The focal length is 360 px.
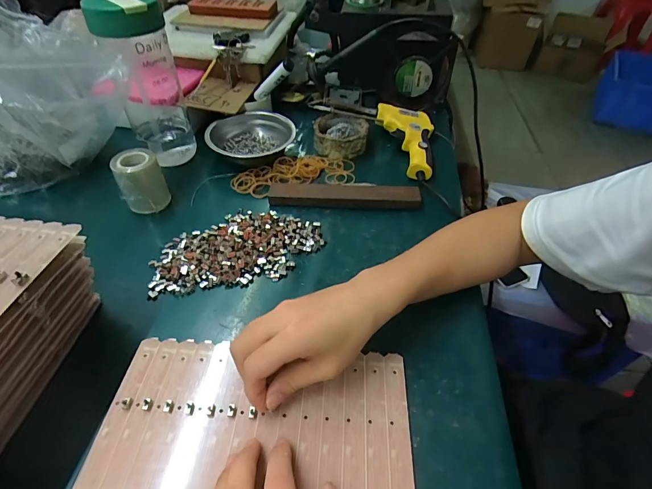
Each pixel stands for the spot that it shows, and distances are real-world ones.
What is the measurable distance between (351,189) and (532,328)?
766 millimetres

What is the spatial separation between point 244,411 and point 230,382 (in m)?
0.028

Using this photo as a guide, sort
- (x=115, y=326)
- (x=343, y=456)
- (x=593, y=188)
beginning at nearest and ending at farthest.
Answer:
(x=343, y=456) < (x=593, y=188) < (x=115, y=326)

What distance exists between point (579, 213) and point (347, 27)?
1.774 feet

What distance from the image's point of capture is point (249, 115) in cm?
58.0

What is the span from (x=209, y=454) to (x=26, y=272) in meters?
0.183

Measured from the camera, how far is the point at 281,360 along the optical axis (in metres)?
0.254

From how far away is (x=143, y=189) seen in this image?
0.432 m

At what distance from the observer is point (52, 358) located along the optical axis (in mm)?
312

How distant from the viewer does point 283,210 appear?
0.466 meters

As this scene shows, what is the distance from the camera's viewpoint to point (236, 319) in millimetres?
353

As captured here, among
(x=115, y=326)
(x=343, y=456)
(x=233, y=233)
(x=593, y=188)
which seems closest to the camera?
(x=343, y=456)

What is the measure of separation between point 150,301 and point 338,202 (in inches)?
9.71

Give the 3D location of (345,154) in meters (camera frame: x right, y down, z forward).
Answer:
(0.029, -0.136, 0.540)

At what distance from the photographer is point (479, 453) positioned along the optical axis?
0.274 m

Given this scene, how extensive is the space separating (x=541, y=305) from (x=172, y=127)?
82.4cm

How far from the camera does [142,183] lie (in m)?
0.428

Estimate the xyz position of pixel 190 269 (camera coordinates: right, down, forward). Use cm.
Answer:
(-14.5, 2.7, 38.3)

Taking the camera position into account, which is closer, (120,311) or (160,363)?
(160,363)

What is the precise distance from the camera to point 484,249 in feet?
1.145

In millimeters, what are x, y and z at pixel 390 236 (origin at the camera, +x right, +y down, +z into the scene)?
(78, -9, 432)

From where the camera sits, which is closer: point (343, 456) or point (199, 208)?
point (343, 456)

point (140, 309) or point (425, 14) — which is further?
point (425, 14)
